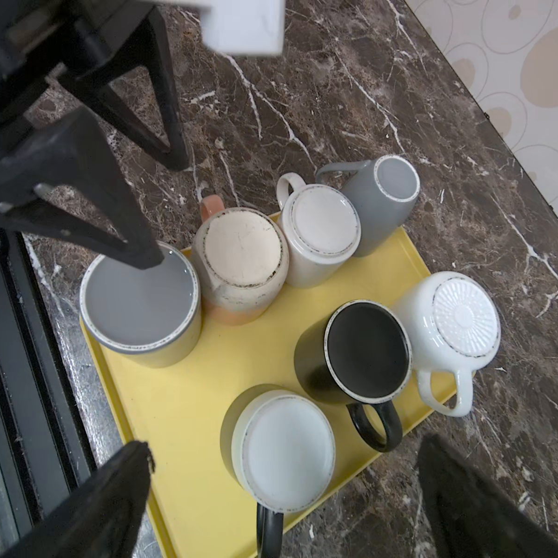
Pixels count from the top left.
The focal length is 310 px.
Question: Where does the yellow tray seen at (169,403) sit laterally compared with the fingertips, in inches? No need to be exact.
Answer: For the yellow tray seen at (169,403): 4 in to the left.

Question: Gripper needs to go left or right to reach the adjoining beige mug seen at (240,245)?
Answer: Looks like left.

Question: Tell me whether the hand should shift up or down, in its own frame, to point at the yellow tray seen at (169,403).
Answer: In the gripper's frame, the vertical direction toward the yellow tray seen at (169,403) is down.

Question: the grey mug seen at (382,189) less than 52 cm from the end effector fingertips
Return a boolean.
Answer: True

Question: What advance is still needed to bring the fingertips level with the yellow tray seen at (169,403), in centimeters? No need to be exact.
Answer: Something like 15 cm.

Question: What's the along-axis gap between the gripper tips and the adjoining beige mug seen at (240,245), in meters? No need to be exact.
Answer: Around 0.18 m forward.

